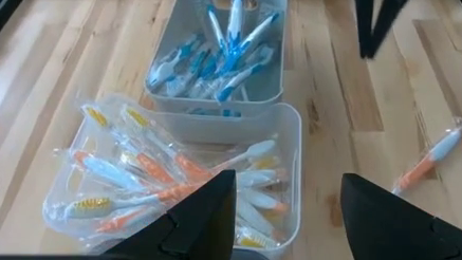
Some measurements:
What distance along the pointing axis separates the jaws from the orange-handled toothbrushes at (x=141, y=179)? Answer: 164 millimetres
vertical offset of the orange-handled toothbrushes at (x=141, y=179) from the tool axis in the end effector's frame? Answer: down by 80 millimetres
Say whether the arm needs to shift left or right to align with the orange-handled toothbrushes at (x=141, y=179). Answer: left
